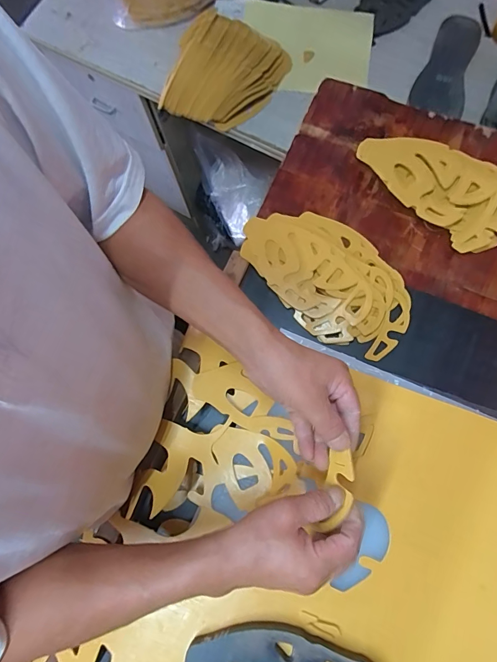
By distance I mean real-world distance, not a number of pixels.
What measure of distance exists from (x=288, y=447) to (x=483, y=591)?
0.29 meters

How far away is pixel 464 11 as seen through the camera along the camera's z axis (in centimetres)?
86.2

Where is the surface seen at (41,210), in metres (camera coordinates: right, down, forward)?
(-0.148, -0.085, 0.284)

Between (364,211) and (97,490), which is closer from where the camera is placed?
(97,490)

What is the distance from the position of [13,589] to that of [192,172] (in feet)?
4.11

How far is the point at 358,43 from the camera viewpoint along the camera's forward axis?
33.78 inches

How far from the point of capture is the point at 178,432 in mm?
508

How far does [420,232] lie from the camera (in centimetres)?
60.1

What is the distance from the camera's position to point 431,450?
19.07 inches

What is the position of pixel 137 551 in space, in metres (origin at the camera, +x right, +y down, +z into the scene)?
(-0.102, 0.204, 0.342)

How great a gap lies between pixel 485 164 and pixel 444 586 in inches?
24.07

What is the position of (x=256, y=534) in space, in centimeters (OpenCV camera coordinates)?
(0.8, 17.9, 32.3)

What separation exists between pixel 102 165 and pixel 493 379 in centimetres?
54.4

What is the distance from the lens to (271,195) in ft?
2.13

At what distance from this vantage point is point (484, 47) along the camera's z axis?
0.84 metres

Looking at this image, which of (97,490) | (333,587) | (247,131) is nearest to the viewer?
(97,490)

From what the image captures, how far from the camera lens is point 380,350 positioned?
54.9cm

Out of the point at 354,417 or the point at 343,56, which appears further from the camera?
the point at 343,56

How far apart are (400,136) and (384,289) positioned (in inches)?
11.45

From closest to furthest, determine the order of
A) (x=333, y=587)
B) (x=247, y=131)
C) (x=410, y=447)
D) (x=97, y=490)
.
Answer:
1. (x=97, y=490)
2. (x=333, y=587)
3. (x=410, y=447)
4. (x=247, y=131)

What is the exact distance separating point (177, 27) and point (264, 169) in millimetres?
394

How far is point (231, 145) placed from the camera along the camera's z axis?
3.901 ft

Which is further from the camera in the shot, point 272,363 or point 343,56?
point 343,56
